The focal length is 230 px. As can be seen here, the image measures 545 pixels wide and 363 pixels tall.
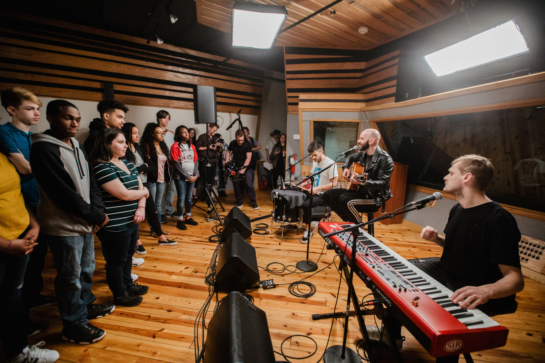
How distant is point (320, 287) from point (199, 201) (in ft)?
13.4

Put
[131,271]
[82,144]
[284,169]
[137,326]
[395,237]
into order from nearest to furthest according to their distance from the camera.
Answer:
1. [137,326]
2. [131,271]
3. [395,237]
4. [82,144]
5. [284,169]

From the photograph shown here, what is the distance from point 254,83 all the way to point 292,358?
253 inches

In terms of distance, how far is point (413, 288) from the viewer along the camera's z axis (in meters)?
1.31

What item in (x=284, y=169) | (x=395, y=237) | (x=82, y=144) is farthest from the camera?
(x=284, y=169)

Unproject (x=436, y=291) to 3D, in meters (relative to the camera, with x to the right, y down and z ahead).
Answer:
(0.93, 0.62, 1.30)

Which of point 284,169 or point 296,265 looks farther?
point 284,169

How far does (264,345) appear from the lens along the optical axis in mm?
1188

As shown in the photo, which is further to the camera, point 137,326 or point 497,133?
point 497,133

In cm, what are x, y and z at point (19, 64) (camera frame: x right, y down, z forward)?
(-405, -188, 368)

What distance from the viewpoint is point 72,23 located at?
150 inches

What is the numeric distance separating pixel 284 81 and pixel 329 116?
9.51ft

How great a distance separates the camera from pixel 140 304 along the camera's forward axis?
215 centimetres

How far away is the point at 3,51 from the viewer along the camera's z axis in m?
3.52

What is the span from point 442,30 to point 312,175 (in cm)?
284

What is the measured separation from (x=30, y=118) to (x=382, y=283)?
2.87 meters

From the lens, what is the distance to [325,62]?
4.93 m

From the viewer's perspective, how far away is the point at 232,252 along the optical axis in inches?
83.0

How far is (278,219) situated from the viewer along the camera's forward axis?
3602 millimetres

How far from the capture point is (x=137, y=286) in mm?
2301

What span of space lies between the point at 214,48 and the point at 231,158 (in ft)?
8.45

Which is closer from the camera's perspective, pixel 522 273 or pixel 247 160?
pixel 522 273

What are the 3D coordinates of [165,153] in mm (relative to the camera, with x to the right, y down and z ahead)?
(-1726, -460, 3709)
